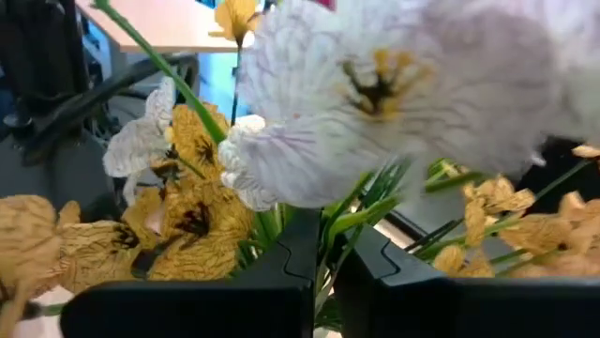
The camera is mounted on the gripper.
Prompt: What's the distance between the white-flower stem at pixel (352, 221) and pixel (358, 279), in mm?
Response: Close to 21mm.

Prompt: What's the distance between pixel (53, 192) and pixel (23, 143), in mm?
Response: Close to 39mm.

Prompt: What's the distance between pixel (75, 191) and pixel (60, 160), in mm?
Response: Close to 22mm.

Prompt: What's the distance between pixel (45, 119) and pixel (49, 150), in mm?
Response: Close to 28mm.

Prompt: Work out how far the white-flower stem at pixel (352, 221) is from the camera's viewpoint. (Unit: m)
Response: Approximately 0.087m.

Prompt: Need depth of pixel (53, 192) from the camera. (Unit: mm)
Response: Around 168mm.

